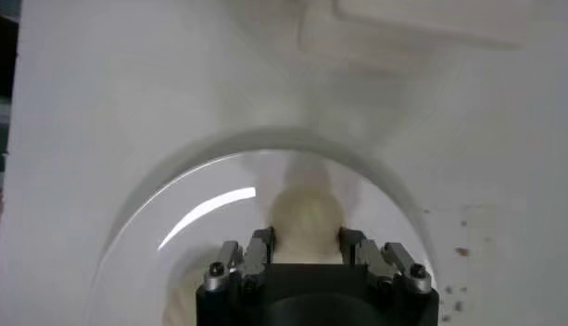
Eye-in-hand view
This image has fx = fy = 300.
The distance between the lens and the surface at column 371, row 160 is 320 mm.
Along the camera's viewing axis, the surface at column 176, row 120 is 304 mm out.
The camera sees the surface at column 440, row 83 at a depth of 327 mm.
In this image, the depth of the surface at column 321, row 43 is roughly 318 mm.
The depth of the surface at column 108, row 274 is 277 mm.
The straight-line distance between the surface at column 176, row 120 and the surface at column 371, row 160 is 204 mm.
Between the surface at column 8, row 263 and the surface at column 108, row 274, the distance is 99 mm.
